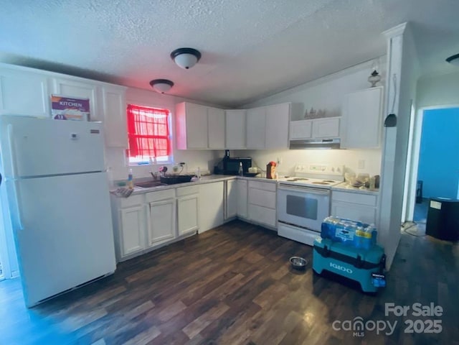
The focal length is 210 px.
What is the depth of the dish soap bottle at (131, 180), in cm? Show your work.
Edge pixels: (129, 168), (131, 188)
Actual size ≈ 27.4 cm
Size in the image = √((131 − 129)² + (188 − 168)²) = 20 px
Distance from the camera = focal length × actual size / size in the image = 210 × 27.4 / 20 = 287.7 cm
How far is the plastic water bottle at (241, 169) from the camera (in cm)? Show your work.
Edge pixels: (241, 161), (241, 176)
Actual size ≈ 29.1 cm
Size in the image = 176 − 161 = 15 px
Distance from the camera = focal length × actual size / size in the image = 210 × 29.1 / 15 = 407.4 cm
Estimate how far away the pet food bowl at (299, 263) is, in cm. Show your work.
Edge pixels: (289, 262), (307, 262)
Actual size ≈ 22.2 cm
Size in the image = 307 − 289 = 18 px
Distance from the camera = focal length × actual size / size in the image = 210 × 22.2 / 18 = 259.0 cm
